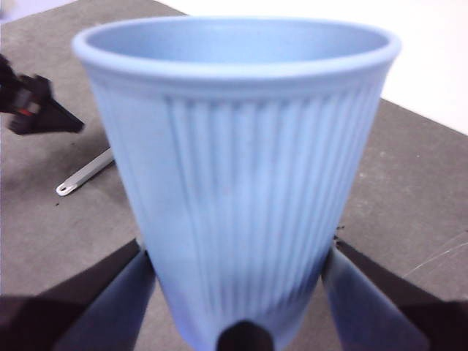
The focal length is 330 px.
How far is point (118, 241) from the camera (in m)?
0.44
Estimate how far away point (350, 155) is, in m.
0.07
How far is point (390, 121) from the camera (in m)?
0.71
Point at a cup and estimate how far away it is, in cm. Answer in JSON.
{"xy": [234, 168], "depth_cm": 6.3}
